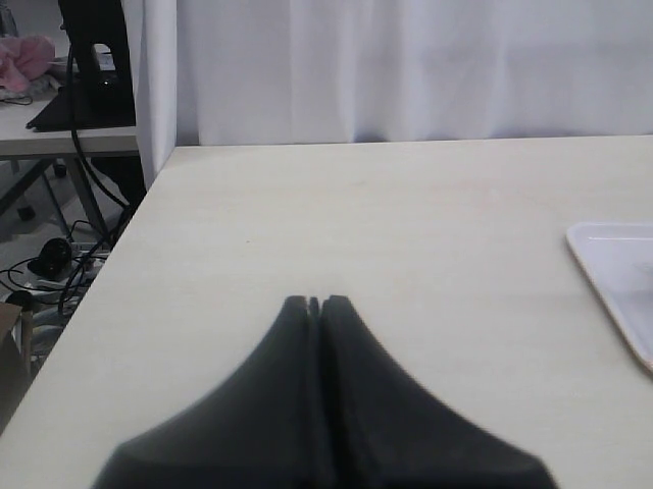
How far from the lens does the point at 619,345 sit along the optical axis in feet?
1.321

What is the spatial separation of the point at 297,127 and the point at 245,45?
134 mm

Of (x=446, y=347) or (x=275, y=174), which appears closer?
(x=446, y=347)

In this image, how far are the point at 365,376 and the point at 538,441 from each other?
313 millimetres

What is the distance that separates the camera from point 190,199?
0.627 meters

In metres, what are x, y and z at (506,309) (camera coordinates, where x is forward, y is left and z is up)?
(0.441, -0.159, -0.076)

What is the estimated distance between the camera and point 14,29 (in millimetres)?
1139

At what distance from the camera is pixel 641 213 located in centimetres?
56.1

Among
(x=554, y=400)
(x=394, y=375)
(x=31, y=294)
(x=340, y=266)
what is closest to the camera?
(x=394, y=375)

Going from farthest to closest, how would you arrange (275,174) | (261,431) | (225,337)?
(275,174), (225,337), (261,431)

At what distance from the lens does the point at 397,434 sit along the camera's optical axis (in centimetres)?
6.2

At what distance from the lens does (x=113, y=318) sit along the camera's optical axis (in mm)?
451

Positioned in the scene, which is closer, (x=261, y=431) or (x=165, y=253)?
(x=261, y=431)

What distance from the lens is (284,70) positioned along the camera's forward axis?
2.271ft

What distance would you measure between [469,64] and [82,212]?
177.0cm

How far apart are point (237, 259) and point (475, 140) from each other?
16.43 inches

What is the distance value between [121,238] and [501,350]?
0.406 metres

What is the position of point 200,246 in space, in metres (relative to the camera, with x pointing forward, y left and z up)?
(0.541, 0.134, -0.026)

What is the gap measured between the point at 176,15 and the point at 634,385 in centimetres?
62.1

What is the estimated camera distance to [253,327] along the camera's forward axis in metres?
0.434

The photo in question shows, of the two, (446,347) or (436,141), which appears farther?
(436,141)

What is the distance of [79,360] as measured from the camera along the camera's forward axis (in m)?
0.411

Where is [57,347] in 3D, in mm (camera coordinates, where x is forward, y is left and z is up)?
(424, 223, -105)
